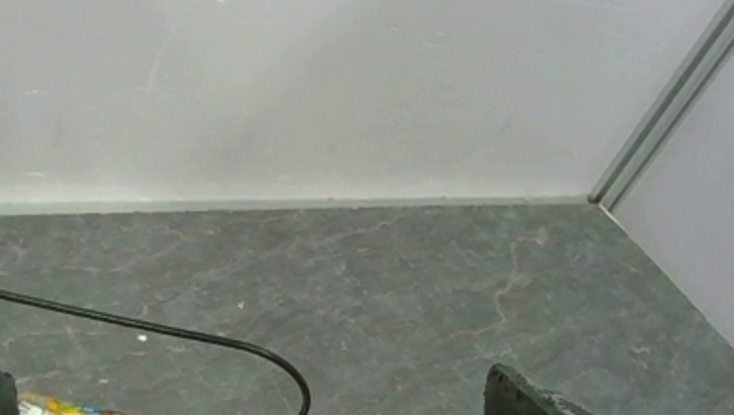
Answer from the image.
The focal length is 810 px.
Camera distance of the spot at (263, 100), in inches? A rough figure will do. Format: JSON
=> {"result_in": 30}
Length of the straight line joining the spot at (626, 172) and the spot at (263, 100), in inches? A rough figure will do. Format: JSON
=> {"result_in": 20}
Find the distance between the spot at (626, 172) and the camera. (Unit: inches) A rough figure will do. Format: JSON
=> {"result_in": 42}
